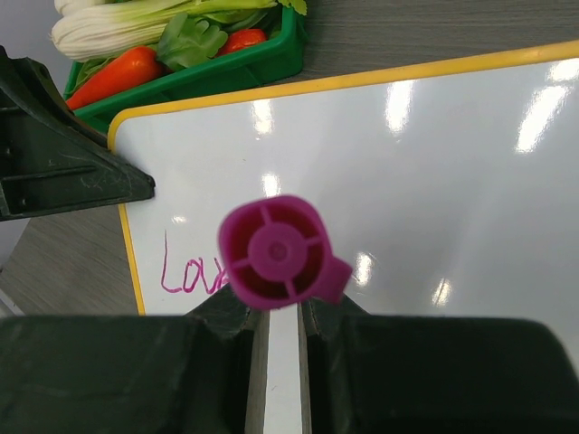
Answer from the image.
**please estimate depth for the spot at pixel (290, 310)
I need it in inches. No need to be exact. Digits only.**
8

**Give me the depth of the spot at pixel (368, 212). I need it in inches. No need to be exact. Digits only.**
7

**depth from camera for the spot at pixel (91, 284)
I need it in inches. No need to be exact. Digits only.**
18

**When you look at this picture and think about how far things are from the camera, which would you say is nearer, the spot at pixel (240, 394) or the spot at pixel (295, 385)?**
spot at pixel (240, 394)

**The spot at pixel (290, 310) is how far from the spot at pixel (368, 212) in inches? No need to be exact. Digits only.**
3

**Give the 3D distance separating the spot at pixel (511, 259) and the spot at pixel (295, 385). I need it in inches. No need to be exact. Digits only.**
6

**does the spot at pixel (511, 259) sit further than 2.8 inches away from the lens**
Yes

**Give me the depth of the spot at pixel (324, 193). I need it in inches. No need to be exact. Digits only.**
7

